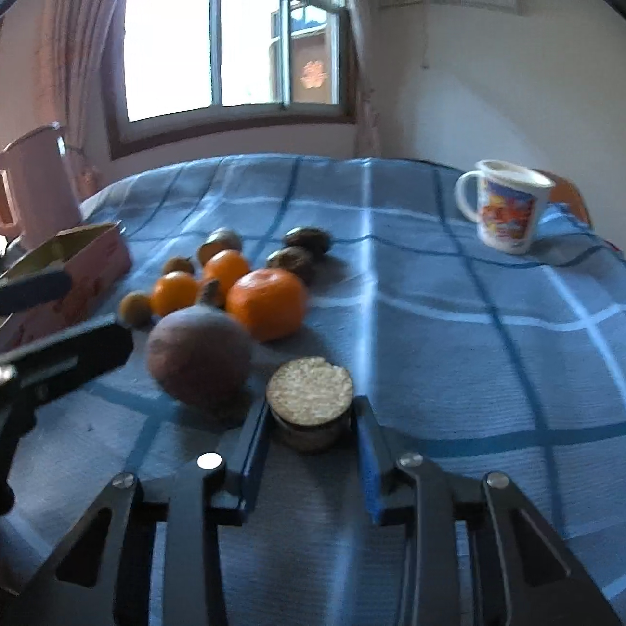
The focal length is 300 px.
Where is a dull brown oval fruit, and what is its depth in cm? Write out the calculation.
Location: (295, 259)
Endpoints: (273, 252), (314, 270)
Apparent size = sqrt((314 - 273)^2 + (270 - 252)^2) = 45 px
Actual size ≈ 3.3 cm
Depth = focal length * actual size / apparent size = 300 * 3.3 / 45 = 22.0 cm
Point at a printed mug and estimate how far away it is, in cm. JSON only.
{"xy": [512, 194], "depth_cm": 23.6}
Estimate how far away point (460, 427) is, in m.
0.13
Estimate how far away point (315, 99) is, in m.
1.71
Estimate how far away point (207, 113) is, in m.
1.15
